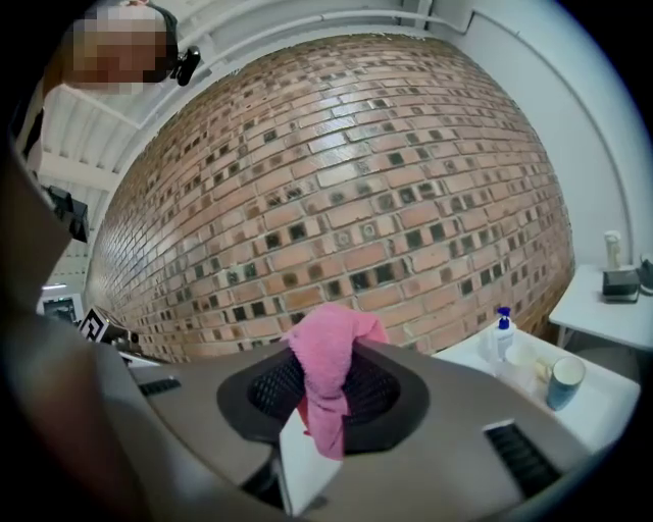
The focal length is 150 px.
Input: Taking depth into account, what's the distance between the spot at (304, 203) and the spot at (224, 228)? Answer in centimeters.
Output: 28.4 cm
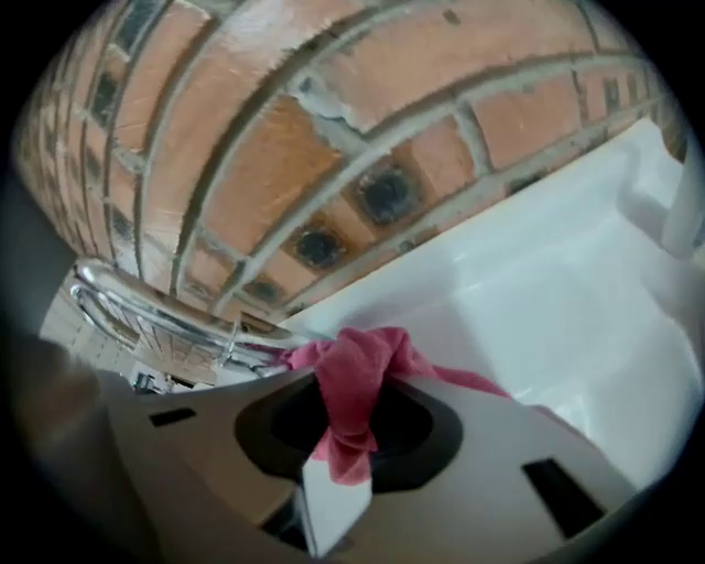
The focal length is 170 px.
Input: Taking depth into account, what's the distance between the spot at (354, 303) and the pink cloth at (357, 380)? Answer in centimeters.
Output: 8.0 cm
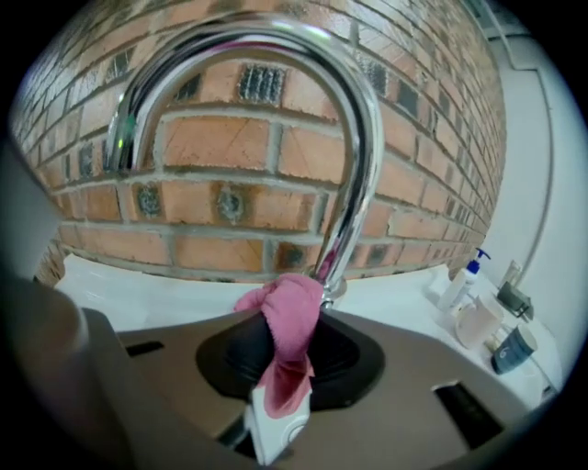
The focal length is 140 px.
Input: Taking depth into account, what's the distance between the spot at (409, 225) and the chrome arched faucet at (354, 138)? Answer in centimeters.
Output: 23.2 cm
